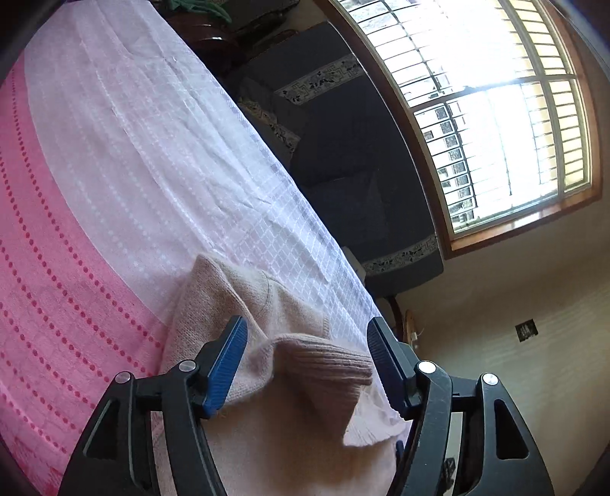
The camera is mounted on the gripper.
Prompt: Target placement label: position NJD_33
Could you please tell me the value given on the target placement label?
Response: The target placement label gives the value NJD_33.

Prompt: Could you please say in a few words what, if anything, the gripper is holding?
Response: Nothing clearly held; its jaws are open

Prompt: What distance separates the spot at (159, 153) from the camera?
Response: 15.1 centimeters

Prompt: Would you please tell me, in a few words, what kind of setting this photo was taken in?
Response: An indoor room, likely a home

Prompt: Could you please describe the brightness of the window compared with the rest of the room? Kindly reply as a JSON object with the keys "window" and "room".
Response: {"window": "very bright and overexposed", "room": "dimmer"}

